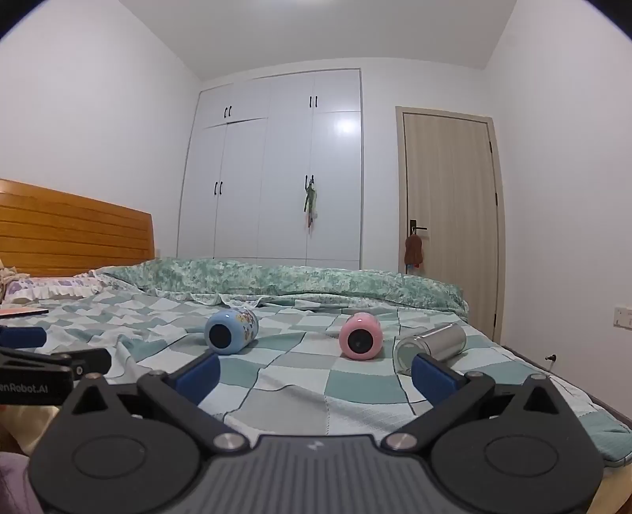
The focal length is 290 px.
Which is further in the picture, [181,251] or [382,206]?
[181,251]

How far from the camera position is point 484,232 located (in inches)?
82.39

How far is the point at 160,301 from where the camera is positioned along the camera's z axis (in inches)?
40.72

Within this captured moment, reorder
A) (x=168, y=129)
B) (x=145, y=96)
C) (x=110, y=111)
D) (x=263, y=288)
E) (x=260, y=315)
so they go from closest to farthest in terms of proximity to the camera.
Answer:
(x=260, y=315), (x=263, y=288), (x=110, y=111), (x=145, y=96), (x=168, y=129)

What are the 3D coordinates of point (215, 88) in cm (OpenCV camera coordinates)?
(-109.8, -210.8, 247.6)

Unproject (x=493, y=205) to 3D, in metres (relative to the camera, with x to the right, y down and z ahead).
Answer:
(1.459, -0.666, 2.066)

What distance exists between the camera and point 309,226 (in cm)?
233.9

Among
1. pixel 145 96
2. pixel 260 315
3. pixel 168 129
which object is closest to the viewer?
pixel 260 315

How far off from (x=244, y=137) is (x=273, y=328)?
2311 millimetres

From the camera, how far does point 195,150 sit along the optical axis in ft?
8.274

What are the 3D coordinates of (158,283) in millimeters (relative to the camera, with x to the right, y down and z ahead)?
(-773, -11, 1281)

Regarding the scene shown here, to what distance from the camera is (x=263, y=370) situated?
39.9cm

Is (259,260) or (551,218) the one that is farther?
(259,260)

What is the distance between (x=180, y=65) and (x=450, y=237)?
305.6 cm

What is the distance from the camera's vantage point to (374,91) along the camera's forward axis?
7.222 ft

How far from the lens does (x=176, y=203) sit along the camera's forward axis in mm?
2490

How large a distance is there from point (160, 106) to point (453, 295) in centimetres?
272.5

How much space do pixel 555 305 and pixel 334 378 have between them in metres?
1.745

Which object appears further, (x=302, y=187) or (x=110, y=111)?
(x=302, y=187)

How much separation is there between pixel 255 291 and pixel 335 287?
323 millimetres

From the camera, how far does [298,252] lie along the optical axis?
2.361 metres

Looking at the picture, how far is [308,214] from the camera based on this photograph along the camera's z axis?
2.317 m

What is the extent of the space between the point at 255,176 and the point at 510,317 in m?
2.456
